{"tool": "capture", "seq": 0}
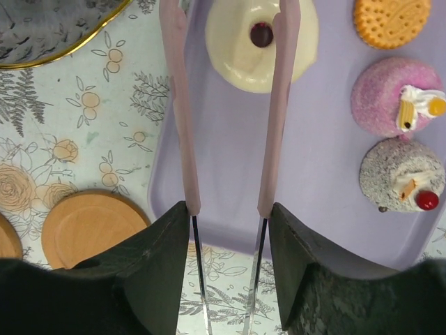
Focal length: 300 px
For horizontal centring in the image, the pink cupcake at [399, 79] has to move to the left.
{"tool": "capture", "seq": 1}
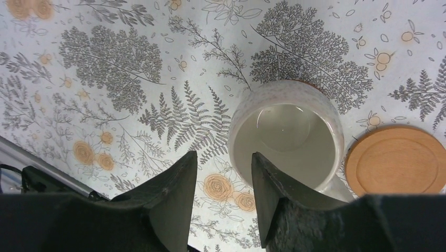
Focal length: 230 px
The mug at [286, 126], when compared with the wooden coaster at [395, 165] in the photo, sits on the left.
